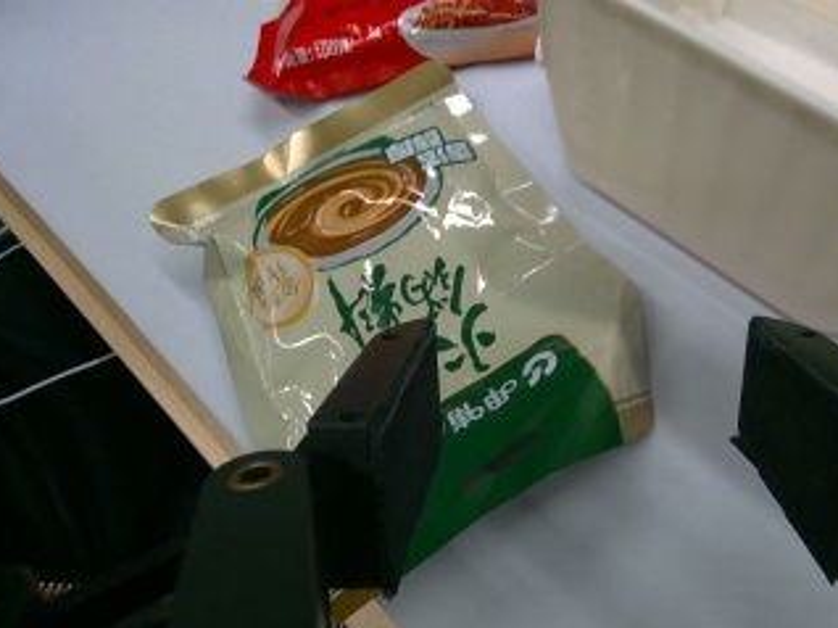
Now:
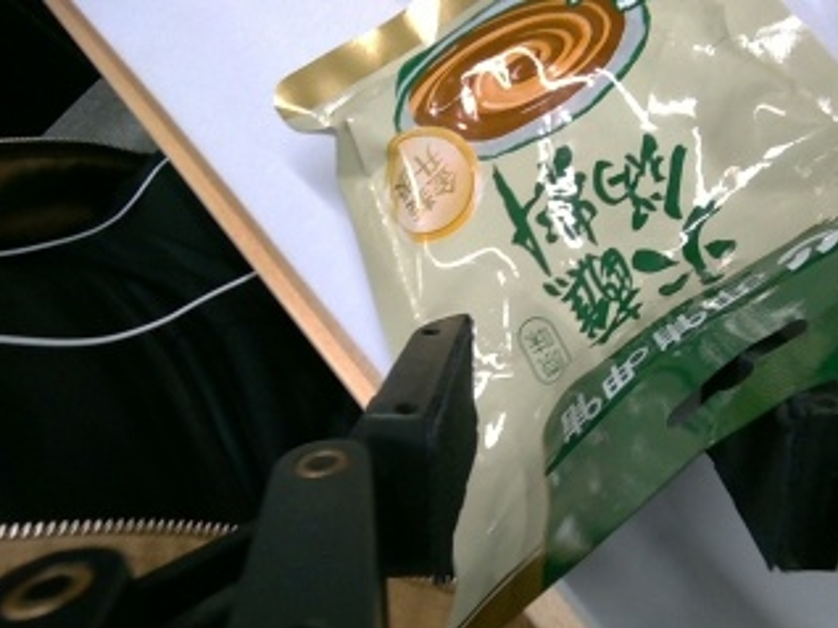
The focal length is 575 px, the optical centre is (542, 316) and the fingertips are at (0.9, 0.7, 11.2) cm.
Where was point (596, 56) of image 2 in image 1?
[405, 202]
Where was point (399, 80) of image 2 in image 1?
[257, 209]
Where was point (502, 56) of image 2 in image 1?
[337, 197]
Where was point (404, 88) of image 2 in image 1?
[261, 216]
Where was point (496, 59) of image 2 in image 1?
[333, 199]
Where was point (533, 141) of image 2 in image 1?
[358, 259]
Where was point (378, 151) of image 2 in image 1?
[238, 261]
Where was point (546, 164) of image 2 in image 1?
[367, 276]
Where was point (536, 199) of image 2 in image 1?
[359, 300]
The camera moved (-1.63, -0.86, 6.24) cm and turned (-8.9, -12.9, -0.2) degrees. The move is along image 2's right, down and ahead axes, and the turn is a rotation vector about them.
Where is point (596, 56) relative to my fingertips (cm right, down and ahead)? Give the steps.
In image 1: (405, 202)
Lens distortion: small
Corrected for the turn = (405, 202) rotated by (8.9, 12.9, 0.2) degrees = (535, 109)
Shift in x = 535 - 596 = -61 px
Pixels from centre = 535 - 542 = -7 px
Depth = (focal length × move right - pixels from centre × move ahead) / shift = (575 × (-1.63) - (-7) × 6.24) / (-61) = (-937.25 - (-43.68)) / (-61) = -893.57 / (-61) = 14.6 cm
Right of the camera = (x - centre x) × depth / focal length = (596 - 542) × 14.6 / 575 = 1.4 cm
Down from the camera = (y - centre y) × depth / focal length = (56 - 316) × 14.6 / 575 = -6.6 cm
From the fingertips = (right, down, depth) - fingertips = (1.4, -6.6, 14.6) - (0.9, 0.7, 11.2) = (0.5, -7.3, 3.4) cm
Would closing now pinch that exact spot? no
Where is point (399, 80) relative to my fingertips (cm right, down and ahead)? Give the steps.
In image 1: (257, 209)
Lens distortion: small
Corrected for the turn = (257, 209) rotated by (8.9, 12.9, 0.2) degrees = (397, 125)
Shift in y = 125 - 80 = 45 px
Pixels from centre = 125 - 316 = -191 px
Depth = (focal length × move down - pixels from centre × move ahead) / shift = (575 × (-0.86) - (-191) × 6.24) / 45 = (-494.5 - (-1191.84)) / 45 = 697.34 / 45 = 15.5 cm
Right of the camera = (x - centre x) × depth / focal length = (399 - 542) × 15.5 / 575 = -3.9 cm
Down from the camera = (y - centre y) × depth / focal length = (80 - 316) × 15.5 / 575 = -6.4 cm
From the fingertips = (right, down, depth) - fingertips = (-3.9, -6.4, 15.5) - (0.9, 0.7, 11.2) = (-4.8, -7.1, 4.3) cm
Would closing now pinch that exact spot? no
